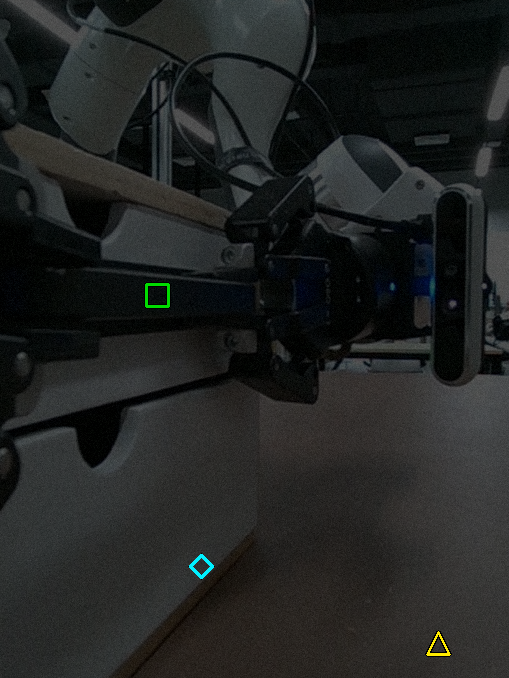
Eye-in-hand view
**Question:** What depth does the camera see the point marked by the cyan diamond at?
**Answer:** Along the camera's viewing axis, the point marked by the cyan diamond is 26.7 cm out.

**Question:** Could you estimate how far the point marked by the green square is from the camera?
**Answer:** The z-distance from the camera to the point marked by the green square is 17.9 cm.

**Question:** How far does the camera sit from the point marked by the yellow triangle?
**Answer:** The range from the camera to the point marked by the yellow triangle is 24.6 cm.

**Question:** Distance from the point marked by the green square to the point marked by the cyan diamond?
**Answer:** From the point marked by the cyan diamond to the point marked by the green square it is 14.9 cm.

